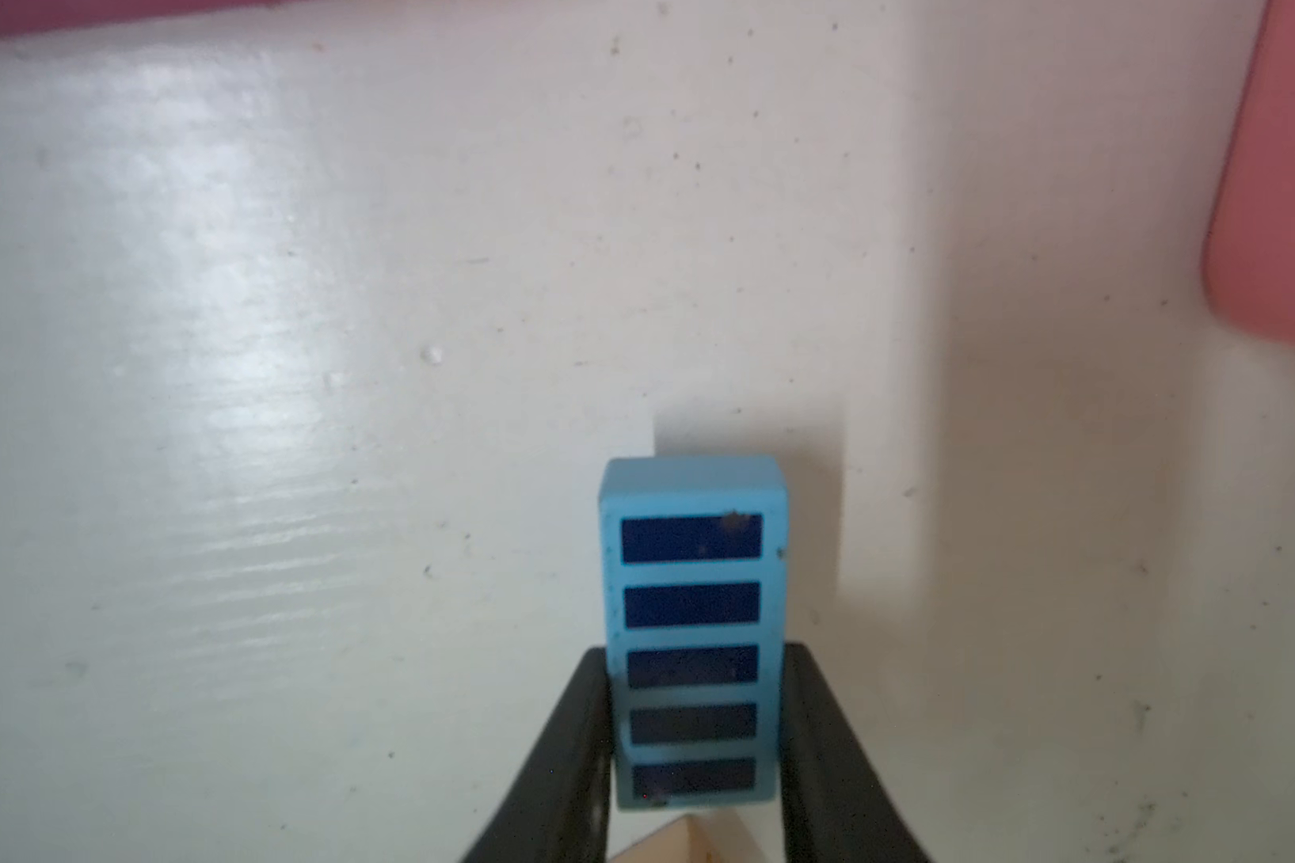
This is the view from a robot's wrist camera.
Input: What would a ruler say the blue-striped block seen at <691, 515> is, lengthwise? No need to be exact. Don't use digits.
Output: Two inches.
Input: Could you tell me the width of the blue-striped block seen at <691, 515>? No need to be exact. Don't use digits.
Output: One inch.
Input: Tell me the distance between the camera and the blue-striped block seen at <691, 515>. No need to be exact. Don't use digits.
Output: Three inches.
